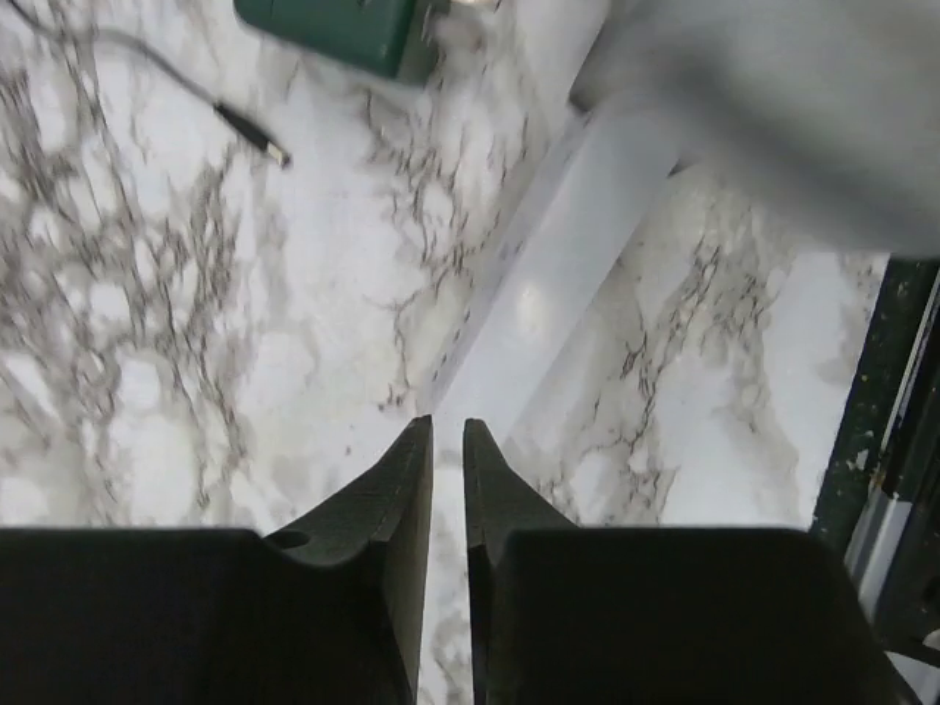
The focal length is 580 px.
the green plug adapter along-axis offset from the fingertips ... 11 centimetres
hand lateral shift for the green plug adapter ... 2 centimetres left
